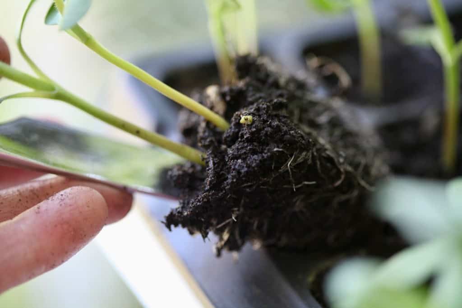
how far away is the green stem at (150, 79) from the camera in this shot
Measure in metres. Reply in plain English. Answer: It's about 0.174 meters away.
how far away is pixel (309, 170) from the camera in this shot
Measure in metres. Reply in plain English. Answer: The depth is 0.183 meters.
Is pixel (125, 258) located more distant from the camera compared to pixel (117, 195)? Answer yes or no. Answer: Yes
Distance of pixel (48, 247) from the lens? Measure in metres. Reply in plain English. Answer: 0.162 meters.
